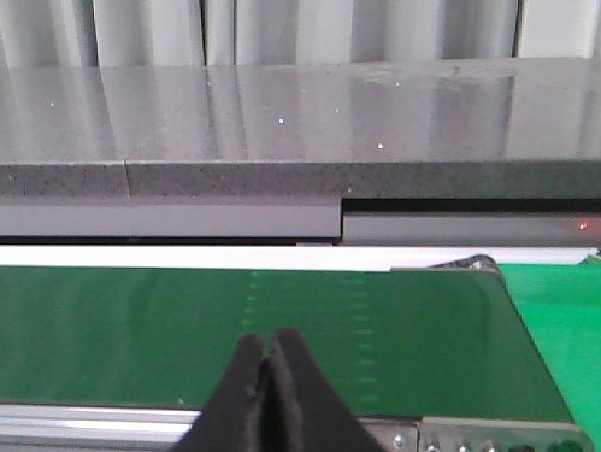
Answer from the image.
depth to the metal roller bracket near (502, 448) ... 12 inches
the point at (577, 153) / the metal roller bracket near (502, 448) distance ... 16 inches
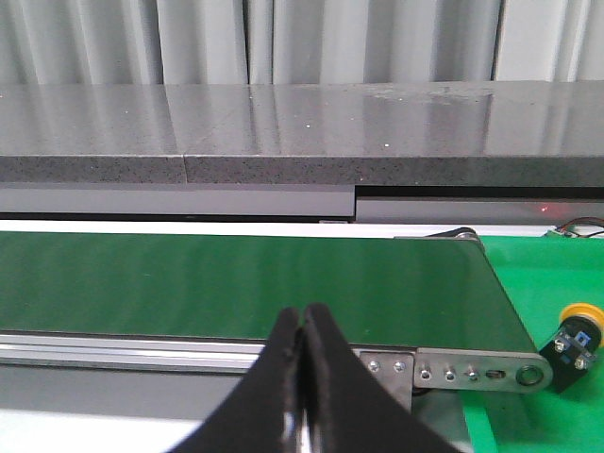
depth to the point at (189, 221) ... 26 inches
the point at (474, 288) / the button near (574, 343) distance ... 3 inches
